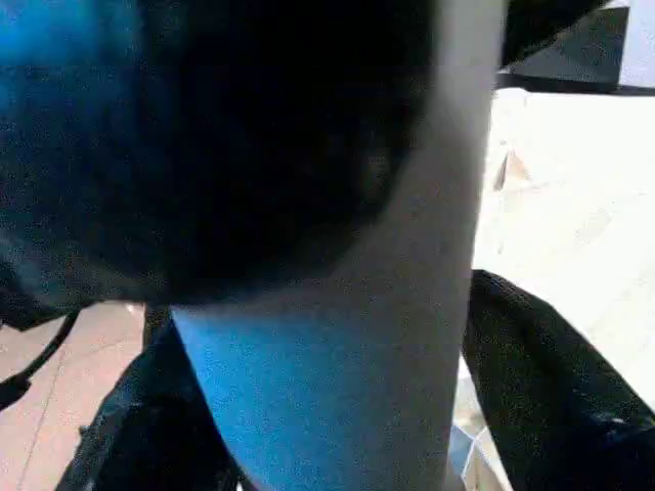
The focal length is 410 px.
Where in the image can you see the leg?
[389, 358]

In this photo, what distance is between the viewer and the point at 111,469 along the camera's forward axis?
51 millimetres
